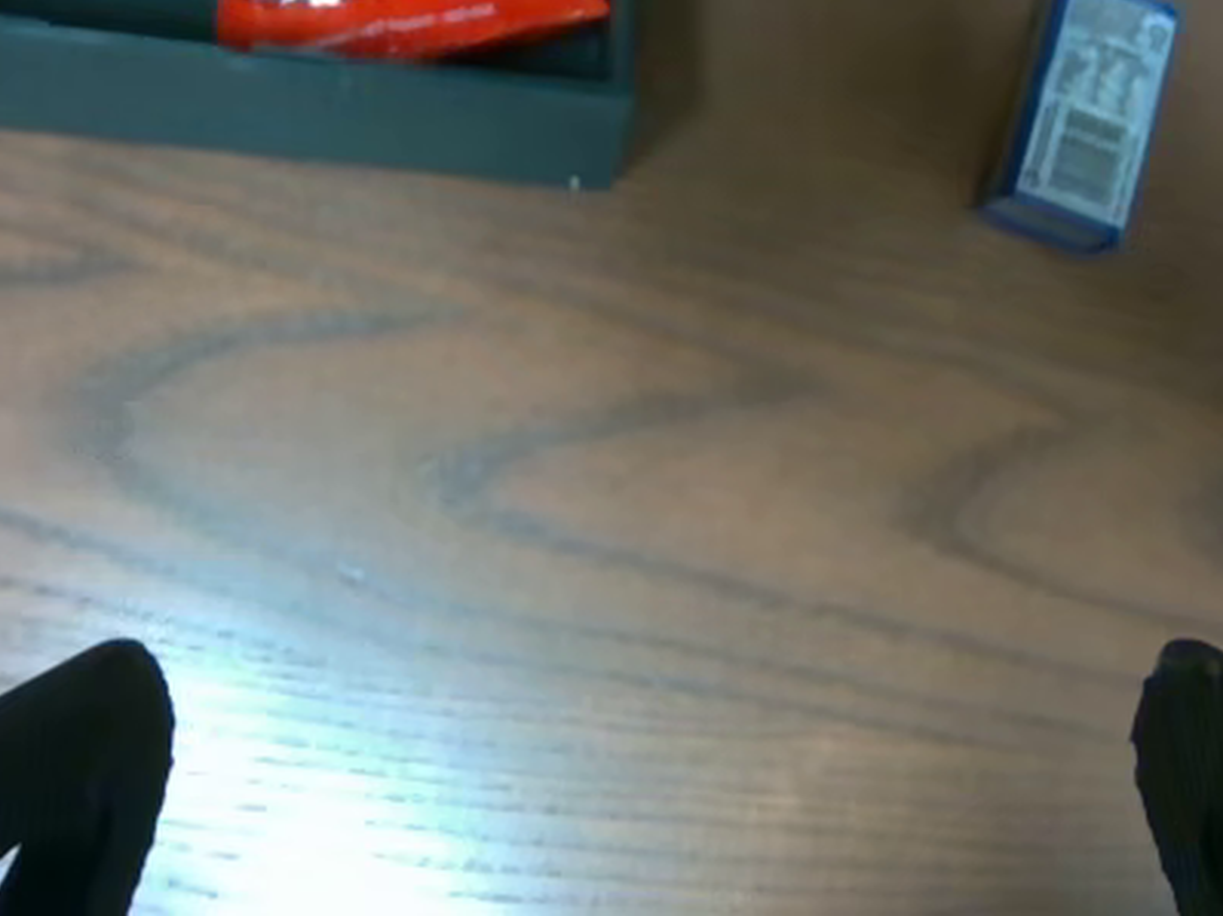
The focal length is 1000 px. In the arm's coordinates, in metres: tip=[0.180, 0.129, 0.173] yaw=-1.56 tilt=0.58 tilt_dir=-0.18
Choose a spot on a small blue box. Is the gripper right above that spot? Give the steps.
Small blue box: at (1065, 182)
Spot straight below the gripper: (570, 578)
Offset right in the picture ≈ 0.139 m
Offset up in the picture ≈ 0.114 m
Picture right, in the arm's axes = (cos(yaw), sin(yaw)) = (cos(-1.56), sin(-1.56)) = (0.011, -1.000)
Picture up, in the arm's axes = (-sin(yaw), cos(yaw)) = (1.000, 0.011)
Move = offset right × picture right + offset up × picture up = 0.139 × (0.011, -1.000) + 0.114 × (1.000, 0.011) = (0.116, -0.138) m
Target = tip + move = (0.180, 0.129) + (0.116, -0.138) = (0.296, -0.009) m
Distance to move = √(0.116² + (-0.138)²) = 0.180 m
Lined up (within 0.02 m)? 0.180 ≥ 0.02, so no
